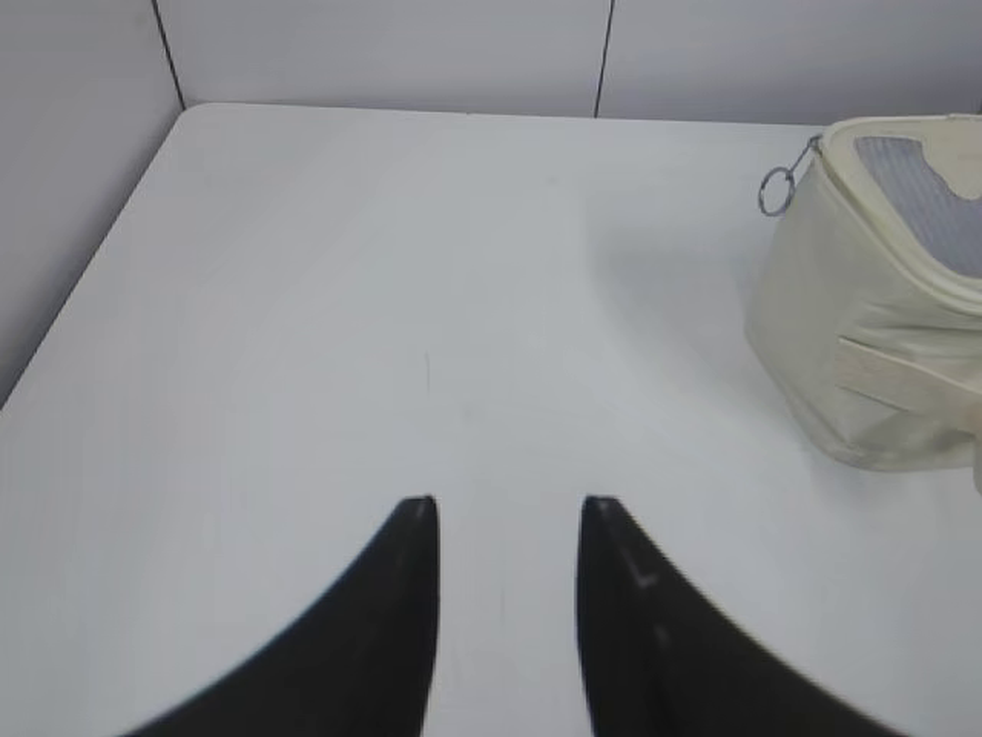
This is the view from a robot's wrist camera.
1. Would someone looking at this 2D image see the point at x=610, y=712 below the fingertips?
yes
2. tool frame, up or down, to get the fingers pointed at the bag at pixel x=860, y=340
down
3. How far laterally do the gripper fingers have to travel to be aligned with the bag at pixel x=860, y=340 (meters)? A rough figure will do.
right by 0.18 m
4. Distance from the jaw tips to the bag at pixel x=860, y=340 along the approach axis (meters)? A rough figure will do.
0.26 m
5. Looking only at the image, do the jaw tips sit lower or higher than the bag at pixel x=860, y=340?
lower
